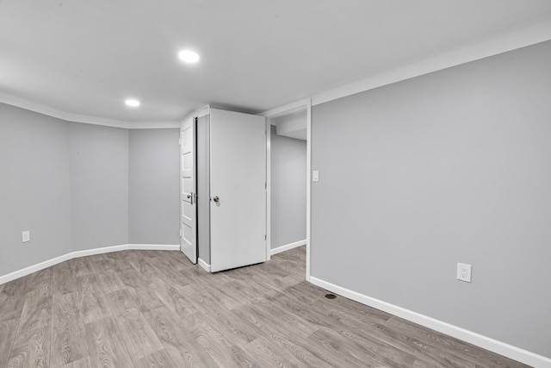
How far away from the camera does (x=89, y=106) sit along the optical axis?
3336mm

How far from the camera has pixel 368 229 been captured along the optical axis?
2438 mm

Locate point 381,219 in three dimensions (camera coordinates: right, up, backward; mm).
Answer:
(987, -328, -2348)

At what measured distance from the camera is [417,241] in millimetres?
2133

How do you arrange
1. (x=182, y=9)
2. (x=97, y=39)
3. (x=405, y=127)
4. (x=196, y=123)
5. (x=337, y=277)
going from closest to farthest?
(x=182, y=9) < (x=97, y=39) < (x=405, y=127) < (x=337, y=277) < (x=196, y=123)

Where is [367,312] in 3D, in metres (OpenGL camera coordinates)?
(0.84, -1.17, -2.31)

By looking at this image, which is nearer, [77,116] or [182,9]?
[182,9]

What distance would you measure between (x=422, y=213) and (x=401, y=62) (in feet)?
4.13

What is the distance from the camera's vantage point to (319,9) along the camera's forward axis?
1.42 meters

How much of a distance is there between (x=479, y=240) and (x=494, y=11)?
57.8 inches

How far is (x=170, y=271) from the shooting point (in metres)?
3.34

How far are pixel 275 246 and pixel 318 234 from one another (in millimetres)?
1355

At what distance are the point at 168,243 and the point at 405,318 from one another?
11.9 ft

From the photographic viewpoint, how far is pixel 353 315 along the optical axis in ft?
7.41

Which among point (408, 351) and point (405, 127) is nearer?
point (408, 351)

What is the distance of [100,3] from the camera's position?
1.35 meters

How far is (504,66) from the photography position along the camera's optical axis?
1741 millimetres

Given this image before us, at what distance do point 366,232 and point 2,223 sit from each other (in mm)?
4067

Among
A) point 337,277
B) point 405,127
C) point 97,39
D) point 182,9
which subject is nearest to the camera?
point 182,9

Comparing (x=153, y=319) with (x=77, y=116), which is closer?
(x=153, y=319)

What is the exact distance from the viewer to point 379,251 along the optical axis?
2367 mm

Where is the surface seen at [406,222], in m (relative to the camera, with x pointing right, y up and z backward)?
(1.14, -0.34, -2.19)

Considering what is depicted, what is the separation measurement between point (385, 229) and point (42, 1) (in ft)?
9.22
